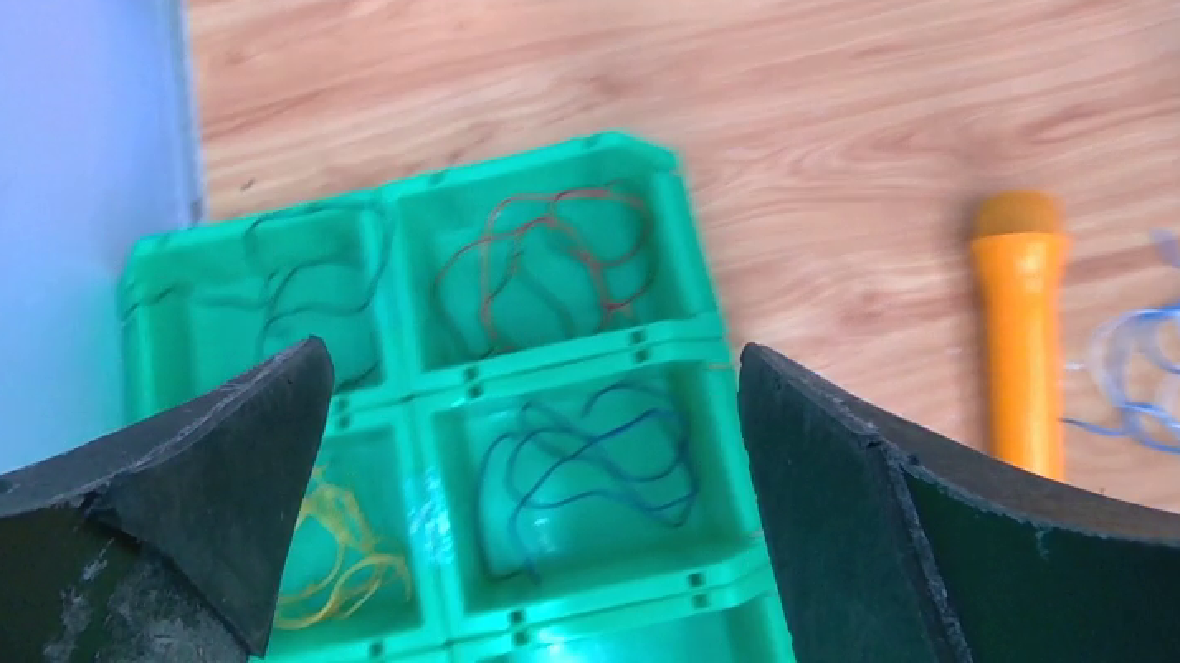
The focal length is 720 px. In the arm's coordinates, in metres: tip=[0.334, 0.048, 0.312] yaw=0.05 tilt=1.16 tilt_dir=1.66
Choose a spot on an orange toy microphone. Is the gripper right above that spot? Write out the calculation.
Orange toy microphone: pixel (1017, 240)
Going straight down, the gripper lands at: (576, 432)
Error right in the image ≈ 0.253 m
Error up in the image ≈ 0.105 m
Image right, in the arm's axes = (cos(yaw), sin(yaw)) = (cos(0.05), sin(0.05)) = (0.999, 0.050)
Image up, in the arm's axes = (-sin(yaw), cos(yaw)) = (-0.050, 0.999)
Move = error right · image right + error up · image up = 0.253 · (0.999, 0.050) + 0.105 · (-0.050, 0.999) = (0.247, 0.118) m
Target = tip + move = (0.334, 0.048) + (0.247, 0.118) = (0.581, 0.166) m
Length of the move = √(0.247² + 0.118²) = 0.274 m
Lined up (within 0.02 m)? 0.274 ≥ 0.02, so no
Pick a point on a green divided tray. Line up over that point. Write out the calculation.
Green divided tray: pixel (496, 283)
Going straight down, the gripper lands at: (576, 432)
Error right in the image ≈ -0.051 m
Error up in the image ≈ 0.093 m
Image right, in the arm's axes = (cos(yaw), sin(yaw)) = (cos(0.05), sin(0.05)) = (0.999, 0.050)
Image up, in the arm's axes = (-sin(yaw), cos(yaw)) = (-0.050, 0.999)
Move = error right · image right + error up · image up = -0.051 · (0.999, 0.050) + 0.093 · (-0.050, 0.999) = (-0.056, 0.090) m
Target = tip + move = (0.334, 0.048) + (-0.056, 0.090) = (0.278, 0.138) m
Length of the move = √((-0.056)² + 0.090²) = 0.106 m
Already lined up (within 0.02 m)? 0.106 ≥ 0.02, so no
